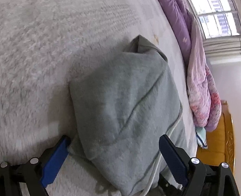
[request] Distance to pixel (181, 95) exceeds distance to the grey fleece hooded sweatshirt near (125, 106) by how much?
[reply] 408 mm
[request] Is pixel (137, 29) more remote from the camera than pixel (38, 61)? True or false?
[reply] true
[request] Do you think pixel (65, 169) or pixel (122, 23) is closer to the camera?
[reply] pixel (65, 169)
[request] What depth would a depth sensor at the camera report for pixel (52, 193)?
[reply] 73 mm
